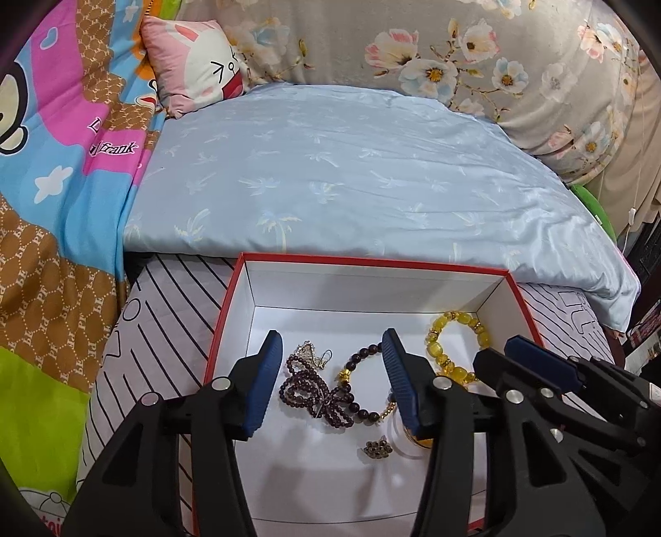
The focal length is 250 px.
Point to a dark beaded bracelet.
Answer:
[363, 384]

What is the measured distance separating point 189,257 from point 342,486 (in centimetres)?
25.2

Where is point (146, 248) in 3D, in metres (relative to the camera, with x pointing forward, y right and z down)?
(0.216, -0.192, -0.020)

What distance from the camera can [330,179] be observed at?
30.5 centimetres

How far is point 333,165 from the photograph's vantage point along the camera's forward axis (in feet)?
1.092

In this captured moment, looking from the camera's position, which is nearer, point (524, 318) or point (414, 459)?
point (414, 459)

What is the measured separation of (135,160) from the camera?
0.259 m

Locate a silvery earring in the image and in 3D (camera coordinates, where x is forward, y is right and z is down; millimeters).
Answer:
(310,353), at (187, -16, 65)

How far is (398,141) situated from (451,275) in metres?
0.373

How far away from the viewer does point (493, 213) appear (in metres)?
0.310

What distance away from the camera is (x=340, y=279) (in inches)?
7.52

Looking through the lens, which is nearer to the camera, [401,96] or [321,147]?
[321,147]

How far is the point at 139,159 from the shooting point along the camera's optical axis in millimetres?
274

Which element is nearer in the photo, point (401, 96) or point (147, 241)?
point (147, 241)

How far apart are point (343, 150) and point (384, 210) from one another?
6.51 inches

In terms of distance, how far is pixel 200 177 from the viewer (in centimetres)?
28.1

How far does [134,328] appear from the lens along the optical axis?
0.177m

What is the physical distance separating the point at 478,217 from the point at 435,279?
16.8 centimetres

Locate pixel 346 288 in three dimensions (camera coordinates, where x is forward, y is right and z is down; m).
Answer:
(0.198, 0.013, 0.015)
